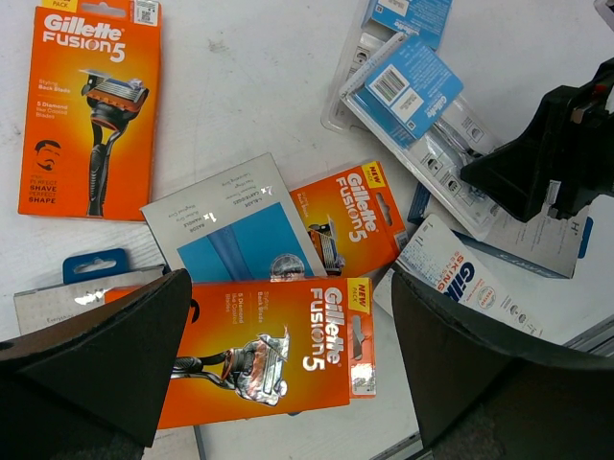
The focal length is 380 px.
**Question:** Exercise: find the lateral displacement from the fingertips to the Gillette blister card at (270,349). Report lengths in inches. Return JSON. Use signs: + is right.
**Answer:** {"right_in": -0.8}

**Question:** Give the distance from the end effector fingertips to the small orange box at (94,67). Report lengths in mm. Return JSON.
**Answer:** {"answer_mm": 291}

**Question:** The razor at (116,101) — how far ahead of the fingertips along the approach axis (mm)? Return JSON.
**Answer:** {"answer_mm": 208}

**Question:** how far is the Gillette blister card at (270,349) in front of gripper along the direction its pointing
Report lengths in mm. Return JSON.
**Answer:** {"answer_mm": 29}

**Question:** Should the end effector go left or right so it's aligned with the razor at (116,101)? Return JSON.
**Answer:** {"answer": "left"}

